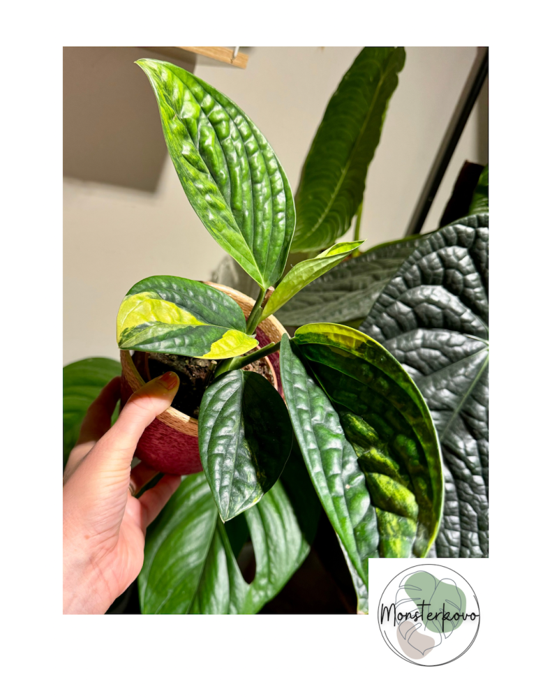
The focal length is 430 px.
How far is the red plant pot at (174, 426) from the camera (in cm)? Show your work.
Edge pixels: (135, 454), (279, 323)
Actual size: about 20.5 cm
Size in pixels = sqrt((279 - 135)^2 + (454 - 323)^2) = 195 px
Depth = focal length * actual size / size in pixels = 430 * 20.5 / 195 = 45.2 cm
